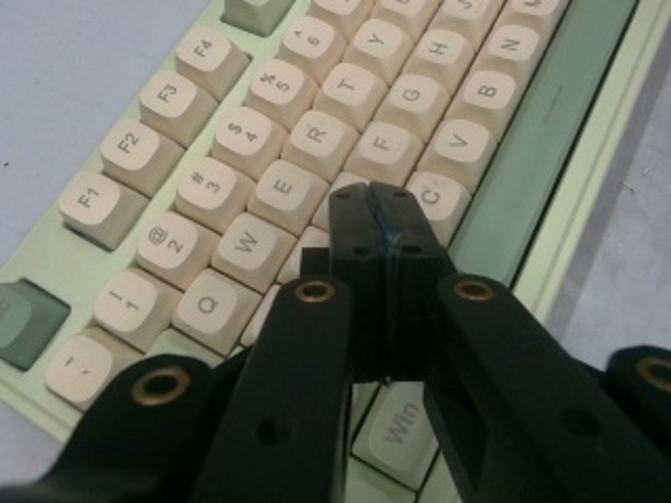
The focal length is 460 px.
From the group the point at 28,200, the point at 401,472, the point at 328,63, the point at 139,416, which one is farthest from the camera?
the point at 28,200

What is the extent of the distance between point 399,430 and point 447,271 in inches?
1.59

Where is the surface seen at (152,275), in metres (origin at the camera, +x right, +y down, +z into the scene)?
(-0.050, 0.007, 0.125)

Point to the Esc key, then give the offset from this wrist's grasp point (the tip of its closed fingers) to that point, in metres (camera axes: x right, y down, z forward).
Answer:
(9, 319), offset (-0.090, 0.022, 0.010)

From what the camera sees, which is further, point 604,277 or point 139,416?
point 604,277

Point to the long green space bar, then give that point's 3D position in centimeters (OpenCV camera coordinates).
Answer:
(539, 126), at (5.6, -3.4, 12.4)

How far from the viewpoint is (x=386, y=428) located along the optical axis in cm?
10.2

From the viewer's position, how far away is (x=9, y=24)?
222 mm

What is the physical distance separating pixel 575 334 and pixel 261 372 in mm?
105

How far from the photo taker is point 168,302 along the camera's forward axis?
12.0 cm

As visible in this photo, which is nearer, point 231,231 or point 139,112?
point 231,231

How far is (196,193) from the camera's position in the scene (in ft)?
0.41

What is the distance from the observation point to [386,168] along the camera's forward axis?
125 millimetres

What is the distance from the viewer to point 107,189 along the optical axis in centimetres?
12.7

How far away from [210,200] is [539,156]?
0.09 m

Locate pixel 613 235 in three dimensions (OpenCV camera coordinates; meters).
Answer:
(0.086, -0.005, 0.138)

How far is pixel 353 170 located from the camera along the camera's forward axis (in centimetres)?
12.7

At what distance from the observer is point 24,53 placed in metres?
0.21

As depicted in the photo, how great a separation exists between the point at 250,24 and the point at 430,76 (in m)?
0.06
